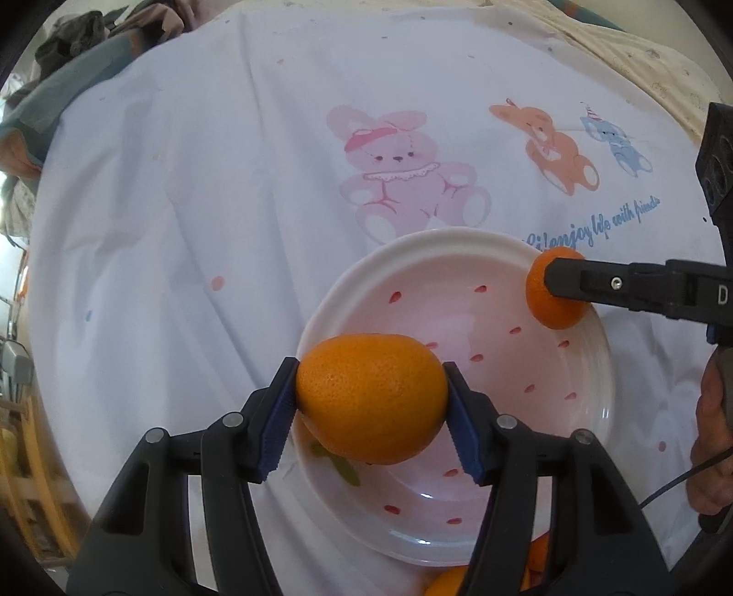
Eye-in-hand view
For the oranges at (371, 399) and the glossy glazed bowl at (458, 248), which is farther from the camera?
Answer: the glossy glazed bowl
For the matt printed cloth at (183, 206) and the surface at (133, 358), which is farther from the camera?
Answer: the matt printed cloth at (183, 206)
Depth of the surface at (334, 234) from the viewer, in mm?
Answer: approx. 184 mm
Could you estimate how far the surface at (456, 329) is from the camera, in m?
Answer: approx. 0.168 m
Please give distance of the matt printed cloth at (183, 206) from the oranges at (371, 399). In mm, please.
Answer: approx. 203 mm
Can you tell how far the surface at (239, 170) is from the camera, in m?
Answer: approx. 0.196 m
